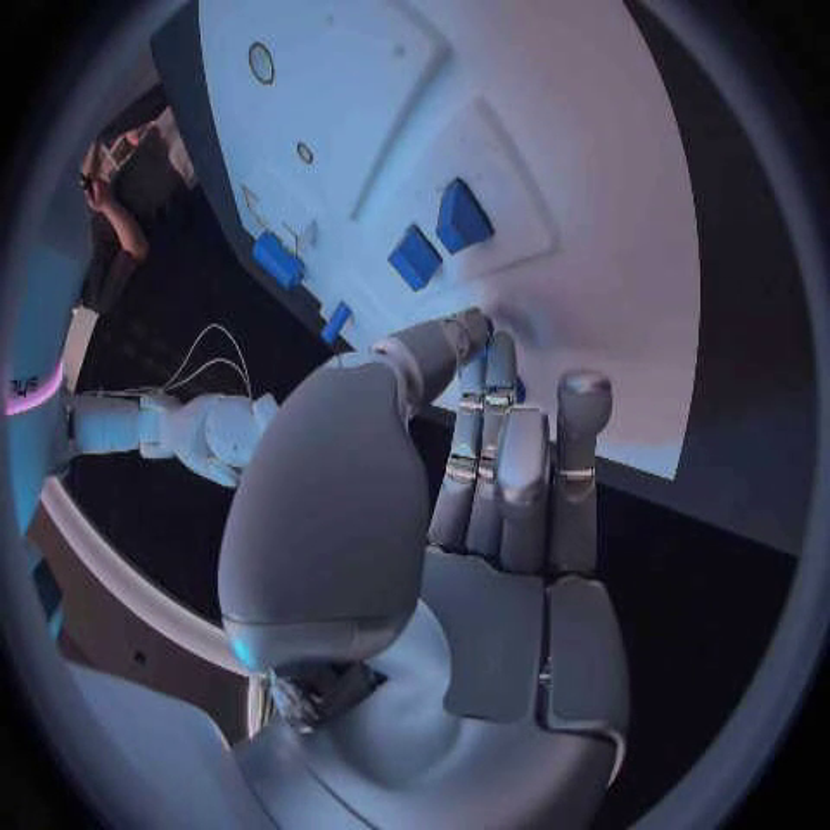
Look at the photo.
Q1. Tell me how far into the scene the small blue block located at (414, 258) sits, measured from the camera. I need it in cm. Digits only.
A1. 10.3

Q2. How wide does the small blue block located at (414, 258) measure, in cm? Digits only.
A2. 2.0

